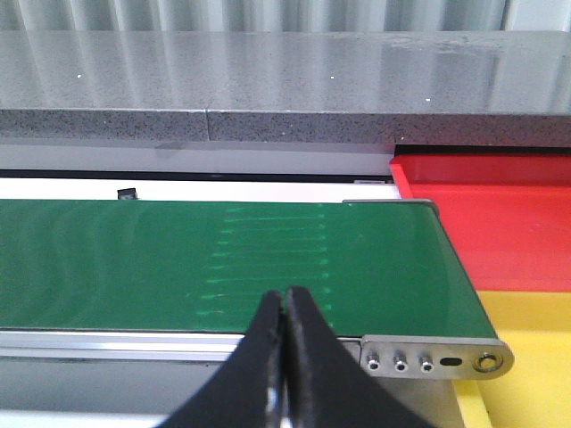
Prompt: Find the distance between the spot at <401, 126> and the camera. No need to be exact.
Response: 50 cm.

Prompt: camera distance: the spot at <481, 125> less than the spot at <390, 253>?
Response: No.

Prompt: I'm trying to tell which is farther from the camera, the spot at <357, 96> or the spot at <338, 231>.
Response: The spot at <357, 96>.

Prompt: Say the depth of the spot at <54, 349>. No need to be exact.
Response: 25 cm.

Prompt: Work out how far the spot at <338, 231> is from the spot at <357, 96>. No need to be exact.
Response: 27 cm.

